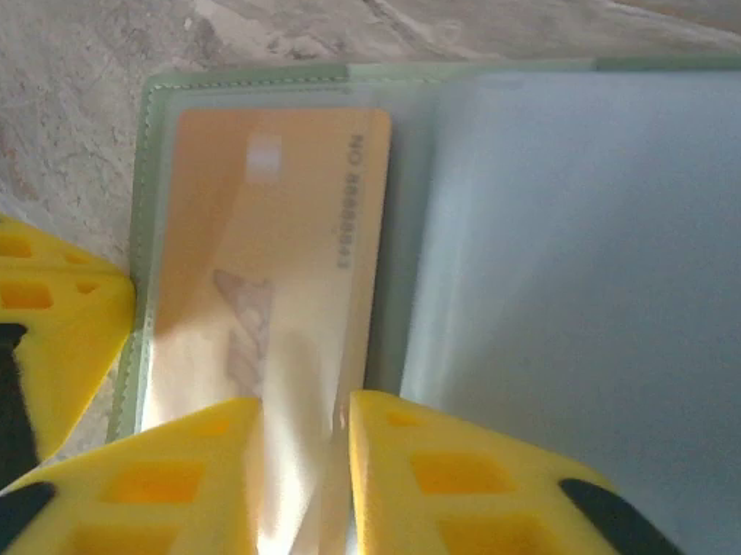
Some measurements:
If the tan card at x=272, y=251 got shoved toward the pale leaf at x=576, y=294, would it move to the right from the camera's view?

yes

Suppose the image is rotated so its right edge becomes the top edge. Would the tan card at x=272, y=251 be below or above the pale leaf at x=576, y=294?

below

